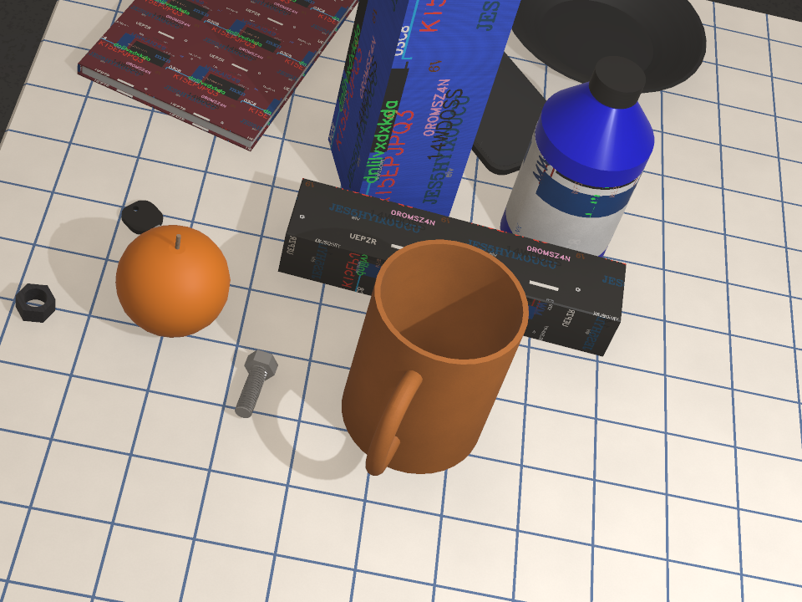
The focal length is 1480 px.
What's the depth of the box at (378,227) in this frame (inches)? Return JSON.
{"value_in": 34.6}

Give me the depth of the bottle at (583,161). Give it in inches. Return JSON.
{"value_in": 33.6}

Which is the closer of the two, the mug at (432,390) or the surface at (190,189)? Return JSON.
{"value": "mug at (432,390)"}

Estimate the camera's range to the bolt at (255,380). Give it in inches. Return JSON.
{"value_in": 32.4}

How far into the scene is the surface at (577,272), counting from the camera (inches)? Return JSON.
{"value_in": 34.9}

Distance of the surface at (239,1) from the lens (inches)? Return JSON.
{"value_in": 40.1}

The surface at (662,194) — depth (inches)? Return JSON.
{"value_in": 39.2}

